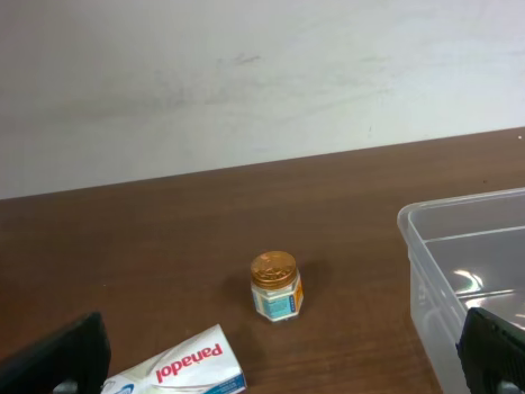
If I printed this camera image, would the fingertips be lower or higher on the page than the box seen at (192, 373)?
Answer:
In the camera image, the fingertips appear higher than the box seen at (192, 373).
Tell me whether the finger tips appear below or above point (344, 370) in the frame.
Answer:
In the frame, the finger tips are above point (344, 370).
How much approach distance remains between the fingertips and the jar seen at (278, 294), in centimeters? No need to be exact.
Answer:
17 centimeters forward.
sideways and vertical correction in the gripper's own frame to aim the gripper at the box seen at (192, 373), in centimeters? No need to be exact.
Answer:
To center the box seen at (192, 373) on the tool axis, the gripper moves 7 centimeters to the left and 15 centimeters down.
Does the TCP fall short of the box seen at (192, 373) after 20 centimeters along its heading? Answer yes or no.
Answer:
no
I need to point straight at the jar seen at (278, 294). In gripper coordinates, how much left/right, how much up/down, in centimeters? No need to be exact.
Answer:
You'd move 1 centimeter to the left and 13 centimeters down.
